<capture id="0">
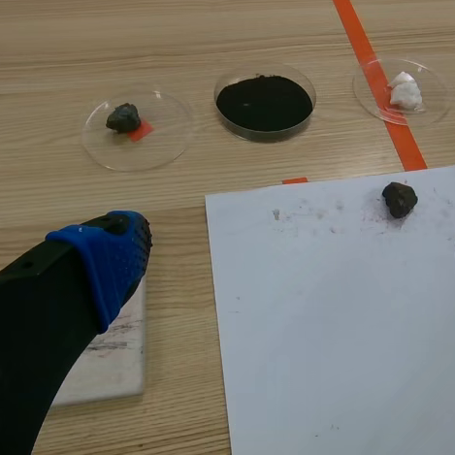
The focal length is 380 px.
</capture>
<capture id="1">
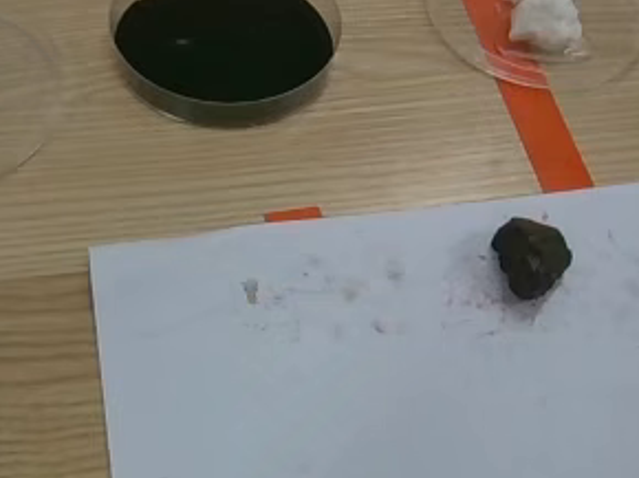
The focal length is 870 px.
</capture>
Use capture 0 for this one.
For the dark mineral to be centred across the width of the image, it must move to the left.
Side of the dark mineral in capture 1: right.
